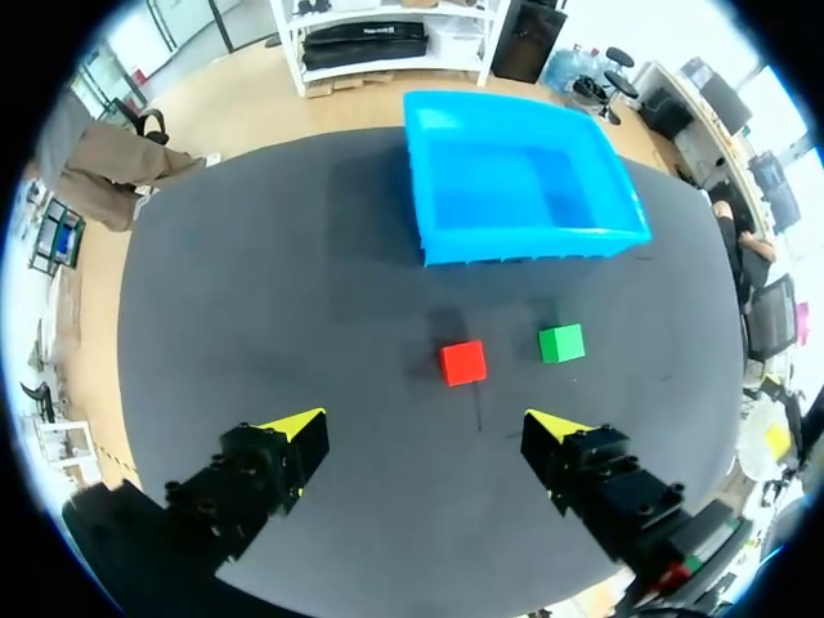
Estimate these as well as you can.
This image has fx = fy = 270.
[INFO] the blue box at 438,242 depth from viewpoint: 17.5 centimetres
[INFO] the red cube at 462,361 aperture needed: 3.3 centimetres
[INFO] the green cube at 561,341 depth estimate: 20.7 centimetres
